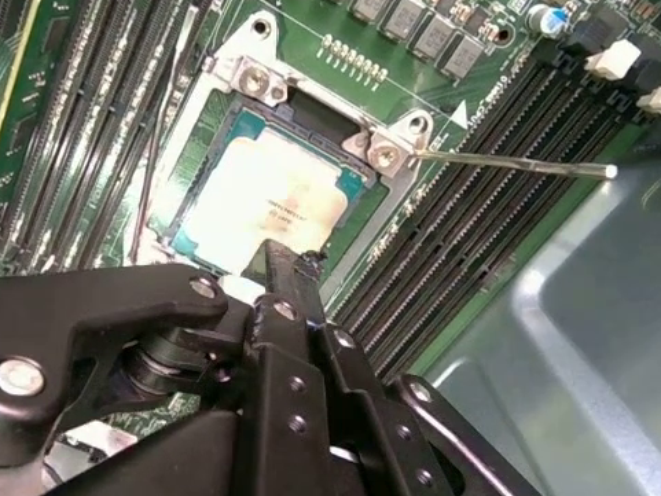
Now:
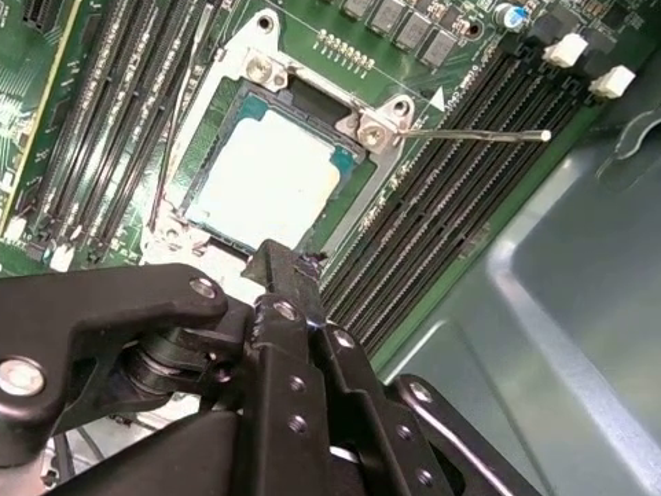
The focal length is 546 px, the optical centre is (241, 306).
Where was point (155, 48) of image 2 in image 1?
[134, 57]
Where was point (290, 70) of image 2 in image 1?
[290, 82]
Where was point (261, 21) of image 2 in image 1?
[257, 25]
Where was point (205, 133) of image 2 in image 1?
[193, 153]
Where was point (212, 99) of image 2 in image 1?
[200, 115]
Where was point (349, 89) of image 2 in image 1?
[358, 104]
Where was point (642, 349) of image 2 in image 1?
out of view
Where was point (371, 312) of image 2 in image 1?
[381, 350]
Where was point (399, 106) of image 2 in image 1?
[415, 122]
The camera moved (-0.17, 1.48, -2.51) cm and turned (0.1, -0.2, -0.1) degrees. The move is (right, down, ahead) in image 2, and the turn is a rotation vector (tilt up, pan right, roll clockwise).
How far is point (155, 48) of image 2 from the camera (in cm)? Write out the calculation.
Same point in image 1: (134, 57)
Lens distortion: small
Corrected for the turn = (134, 57) rotated by (-0.1, 0.2, 0.1) degrees = (136, 58)
Disparity in x = 136 − 155 = -19 px
Pixels from centre = 136 − 241 = -105 px
Depth = (focal length × move right − pixels from centre × move ahead) ÷ disparity = (546 × (-0.17) − (-105) × (-2.51)) ÷ (-19) = (-92.82 − 263.55) ÷ (-19) = -356.37 ÷ (-19) = 18.8 cm
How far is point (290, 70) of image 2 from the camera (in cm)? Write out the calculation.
Same point in image 1: (290, 82)
Lens distortion: small
Corrected for the turn = (290, 82) rotated by (-0.1, 0.2, 0.1) degrees = (292, 83)
Disparity in y = 83 − 70 = 13 px
Pixels from centre = 83 − 306 = -223 px
Depth = (focal length × move down − pixels from centre × move ahead) ÷ disparity = (546 × 1.48 − (-223) × (-2.51)) ÷ 13 = (808.08 − 559.73) ÷ 13 = 248.35 ÷ 13 = 19.1 cm
